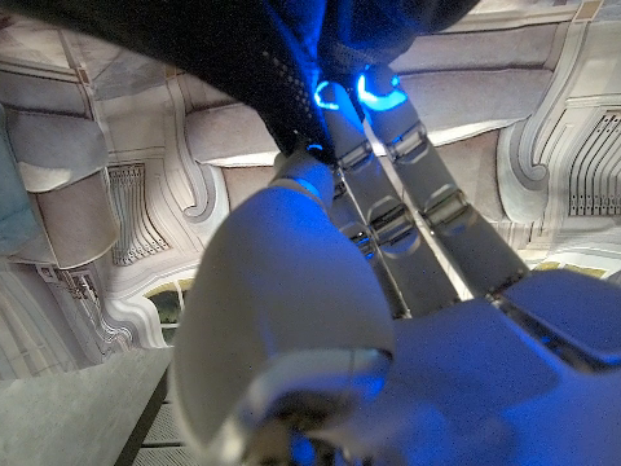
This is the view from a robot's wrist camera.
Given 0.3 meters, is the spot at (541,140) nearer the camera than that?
No.
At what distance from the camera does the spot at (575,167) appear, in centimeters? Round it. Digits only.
52
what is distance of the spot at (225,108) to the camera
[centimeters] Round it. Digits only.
46
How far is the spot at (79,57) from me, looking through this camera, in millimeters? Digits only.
513
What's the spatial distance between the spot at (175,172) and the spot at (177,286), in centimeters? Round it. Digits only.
33
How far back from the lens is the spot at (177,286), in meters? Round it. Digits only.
0.73
